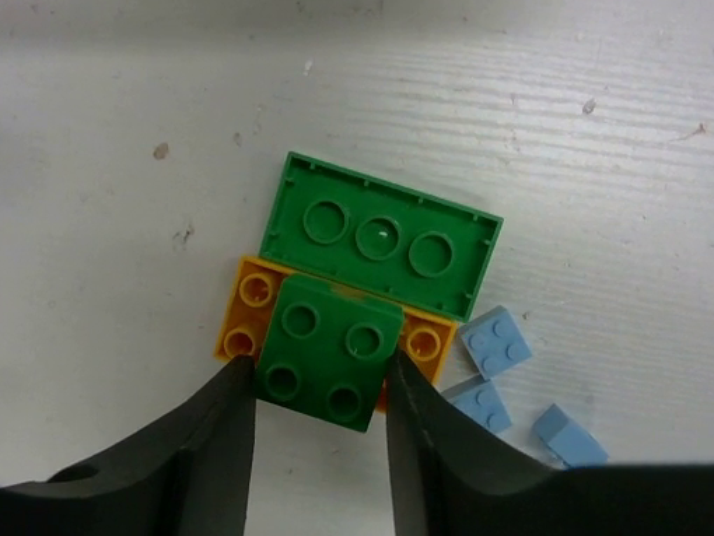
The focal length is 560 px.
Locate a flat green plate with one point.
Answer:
[382,234]

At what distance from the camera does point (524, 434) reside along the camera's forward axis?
17.4 cm

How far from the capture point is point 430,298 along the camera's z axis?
0.161m

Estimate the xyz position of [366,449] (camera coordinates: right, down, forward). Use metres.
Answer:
(0.003, 0.059, 0.177)

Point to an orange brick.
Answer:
(248, 311)

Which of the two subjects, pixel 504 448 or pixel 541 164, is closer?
pixel 504 448

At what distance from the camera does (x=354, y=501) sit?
0.585ft

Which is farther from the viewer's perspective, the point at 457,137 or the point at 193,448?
the point at 457,137

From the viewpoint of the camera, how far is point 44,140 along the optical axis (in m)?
0.173

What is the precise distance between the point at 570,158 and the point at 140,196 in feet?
0.432

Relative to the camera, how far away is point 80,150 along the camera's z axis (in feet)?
0.566

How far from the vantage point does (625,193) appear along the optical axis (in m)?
0.167

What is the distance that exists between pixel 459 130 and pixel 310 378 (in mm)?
86

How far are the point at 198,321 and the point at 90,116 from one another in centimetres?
7.2

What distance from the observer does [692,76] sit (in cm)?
16.4

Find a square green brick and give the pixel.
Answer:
(326, 353)

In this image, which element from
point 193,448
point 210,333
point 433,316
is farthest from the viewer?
point 210,333

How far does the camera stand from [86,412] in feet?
0.589

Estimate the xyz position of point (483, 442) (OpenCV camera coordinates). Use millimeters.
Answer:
(20, 27, 85)

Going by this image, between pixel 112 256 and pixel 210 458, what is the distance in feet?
0.359
